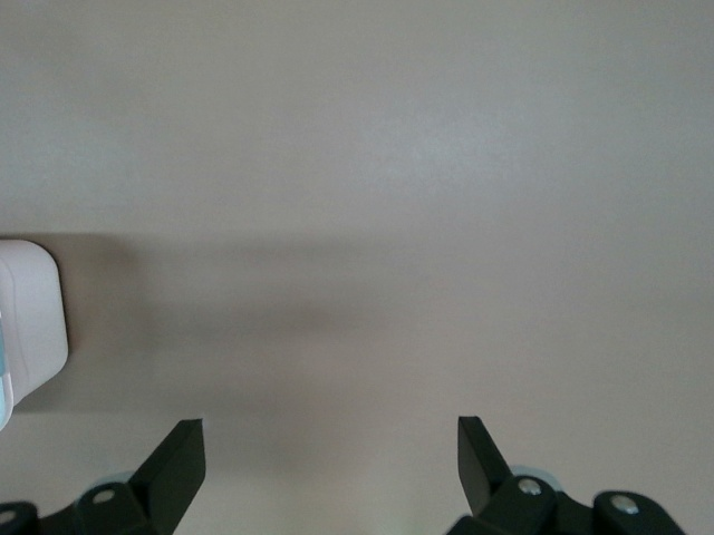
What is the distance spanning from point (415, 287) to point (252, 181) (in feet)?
0.83

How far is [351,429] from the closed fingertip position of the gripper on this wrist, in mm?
484

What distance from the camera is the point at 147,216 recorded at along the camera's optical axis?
57.1 cm

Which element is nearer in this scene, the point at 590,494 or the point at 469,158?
the point at 469,158

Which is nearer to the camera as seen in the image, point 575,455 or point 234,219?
point 234,219

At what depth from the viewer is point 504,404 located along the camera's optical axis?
23.68 inches

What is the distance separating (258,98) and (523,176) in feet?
1.14

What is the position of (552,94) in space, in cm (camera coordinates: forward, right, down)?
(52.5, 23.7, -21.5)

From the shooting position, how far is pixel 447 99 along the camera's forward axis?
0.53 metres

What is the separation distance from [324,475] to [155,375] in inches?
11.16

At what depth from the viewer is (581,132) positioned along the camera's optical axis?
1.747ft

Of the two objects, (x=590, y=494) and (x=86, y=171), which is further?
(x=590, y=494)

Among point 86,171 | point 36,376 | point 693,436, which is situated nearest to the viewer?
point 36,376

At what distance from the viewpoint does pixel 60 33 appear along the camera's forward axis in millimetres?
532

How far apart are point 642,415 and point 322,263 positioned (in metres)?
0.49

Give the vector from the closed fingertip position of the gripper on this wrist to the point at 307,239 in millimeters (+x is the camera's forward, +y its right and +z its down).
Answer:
(405, -58, -99)

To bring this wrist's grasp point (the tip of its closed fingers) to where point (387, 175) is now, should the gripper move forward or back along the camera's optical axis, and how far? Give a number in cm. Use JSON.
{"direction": "forward", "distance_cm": 38.7}

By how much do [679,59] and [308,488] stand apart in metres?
0.75

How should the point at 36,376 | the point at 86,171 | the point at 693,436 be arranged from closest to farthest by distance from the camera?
1. the point at 36,376
2. the point at 86,171
3. the point at 693,436

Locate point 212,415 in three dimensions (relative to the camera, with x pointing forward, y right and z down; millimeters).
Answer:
(619, -212, 211)

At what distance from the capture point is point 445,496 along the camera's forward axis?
631 mm

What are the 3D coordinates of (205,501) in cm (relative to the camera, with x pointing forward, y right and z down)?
(64.6, -23.2, 35.0)

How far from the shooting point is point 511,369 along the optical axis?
59.2 cm

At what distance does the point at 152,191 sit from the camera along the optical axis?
564 millimetres

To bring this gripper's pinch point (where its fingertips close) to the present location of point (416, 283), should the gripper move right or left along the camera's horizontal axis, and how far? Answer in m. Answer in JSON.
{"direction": "right", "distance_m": 0.086}

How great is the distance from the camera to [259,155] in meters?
0.55

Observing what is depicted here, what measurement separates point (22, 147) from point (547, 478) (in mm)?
846
